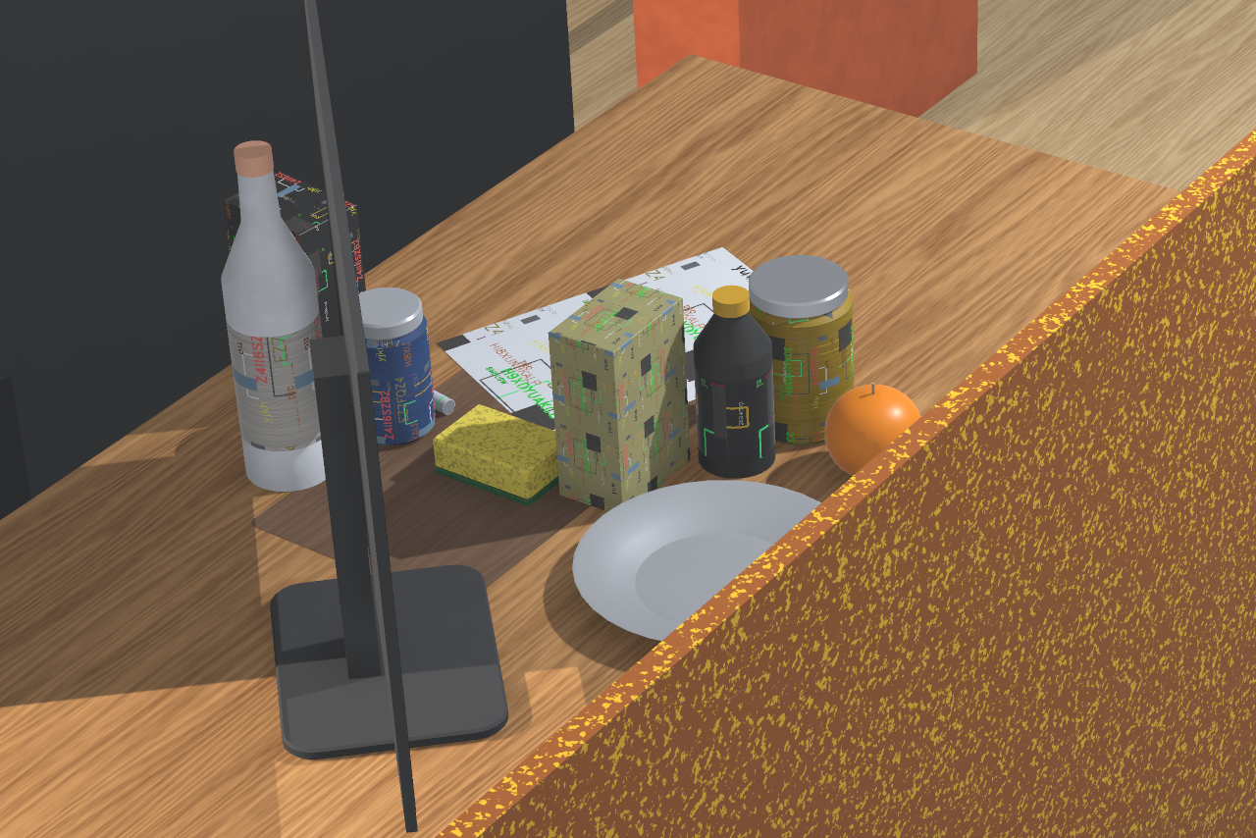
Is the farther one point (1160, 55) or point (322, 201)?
point (1160, 55)

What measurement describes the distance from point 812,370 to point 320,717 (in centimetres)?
53.0

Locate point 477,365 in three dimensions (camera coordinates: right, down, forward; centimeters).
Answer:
(-13.2, -4.7, 302.3)

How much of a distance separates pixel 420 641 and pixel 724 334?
0.36 meters

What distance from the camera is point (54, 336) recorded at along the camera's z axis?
3097 mm

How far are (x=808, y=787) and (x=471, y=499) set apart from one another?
2.212 feet

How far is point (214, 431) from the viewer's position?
2.96m

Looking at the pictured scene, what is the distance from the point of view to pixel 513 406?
2964 mm

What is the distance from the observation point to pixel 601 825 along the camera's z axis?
2.04 meters

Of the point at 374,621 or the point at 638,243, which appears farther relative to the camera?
the point at 638,243

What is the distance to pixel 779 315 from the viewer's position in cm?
282.5

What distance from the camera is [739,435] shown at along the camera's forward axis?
9.289ft

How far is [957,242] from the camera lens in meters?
3.16

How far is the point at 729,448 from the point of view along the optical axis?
9.315 feet

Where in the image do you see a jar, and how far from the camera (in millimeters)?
(398, 364), 2873 millimeters

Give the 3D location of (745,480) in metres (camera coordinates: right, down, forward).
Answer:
(0.097, 0.051, 2.852)

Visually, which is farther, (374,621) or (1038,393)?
(374,621)

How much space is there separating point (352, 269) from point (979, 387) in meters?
0.42
